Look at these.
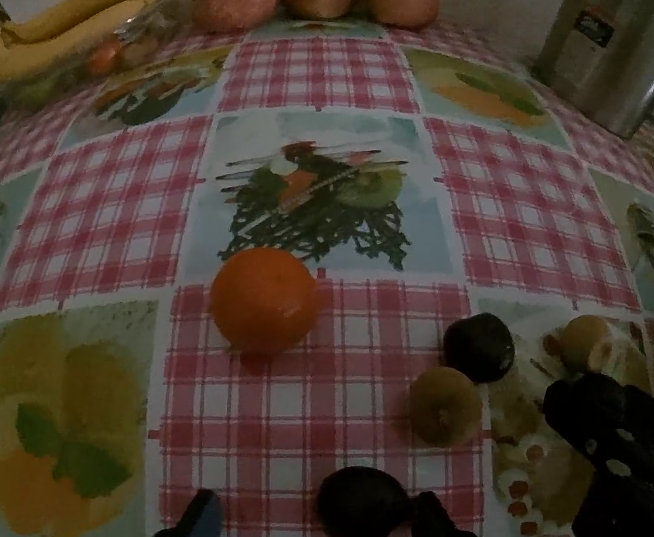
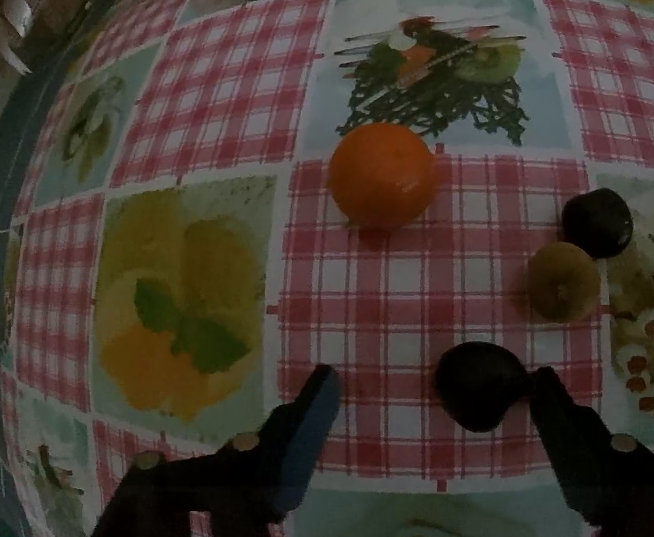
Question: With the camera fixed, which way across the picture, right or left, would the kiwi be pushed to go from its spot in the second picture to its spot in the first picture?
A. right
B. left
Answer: B

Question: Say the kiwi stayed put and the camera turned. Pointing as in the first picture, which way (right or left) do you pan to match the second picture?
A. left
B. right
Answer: A

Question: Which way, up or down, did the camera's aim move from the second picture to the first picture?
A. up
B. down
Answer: A

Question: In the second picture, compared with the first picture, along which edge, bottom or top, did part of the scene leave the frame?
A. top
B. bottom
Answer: A

